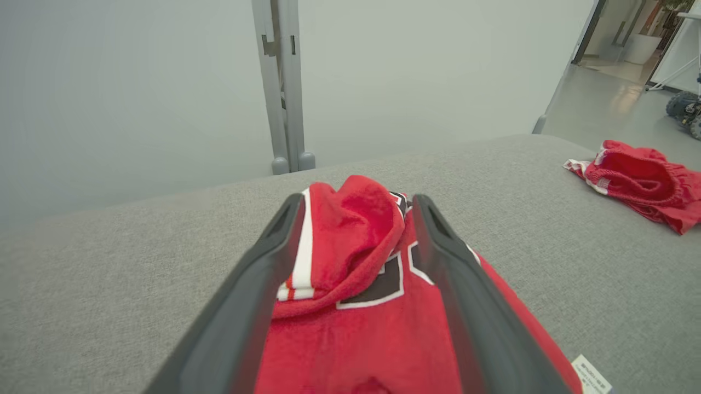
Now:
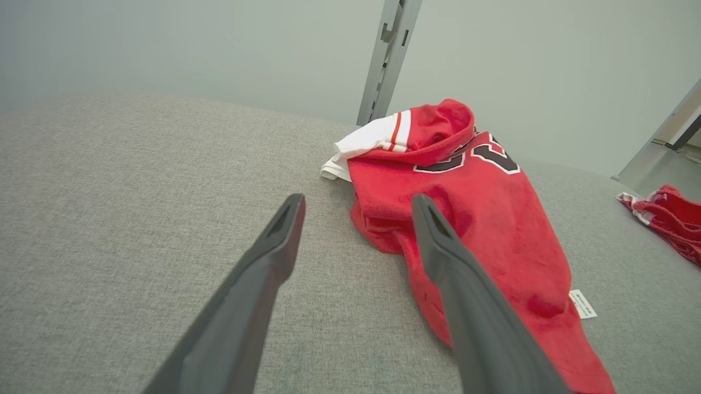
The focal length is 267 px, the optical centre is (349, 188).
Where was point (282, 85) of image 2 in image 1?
[165, 140]
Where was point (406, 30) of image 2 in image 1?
[291, 36]
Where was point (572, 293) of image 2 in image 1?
[575, 364]
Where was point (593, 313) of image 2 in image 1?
[606, 384]
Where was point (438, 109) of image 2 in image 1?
[344, 203]
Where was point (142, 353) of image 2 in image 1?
out of view
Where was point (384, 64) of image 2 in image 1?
[281, 80]
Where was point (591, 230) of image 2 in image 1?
[561, 237]
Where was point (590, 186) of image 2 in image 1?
[535, 163]
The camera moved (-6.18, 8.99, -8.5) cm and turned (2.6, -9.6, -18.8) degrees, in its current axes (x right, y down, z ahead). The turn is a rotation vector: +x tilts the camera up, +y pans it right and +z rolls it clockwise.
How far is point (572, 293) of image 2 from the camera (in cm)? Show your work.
Match in image 1: (575, 364)
Lens distortion: too large to triangulate
Estimated depth: about 23.1 cm
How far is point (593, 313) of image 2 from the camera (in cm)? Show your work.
Match in image 1: (606, 384)
Lens distortion: too large to triangulate
Estimated depth: about 21.9 cm
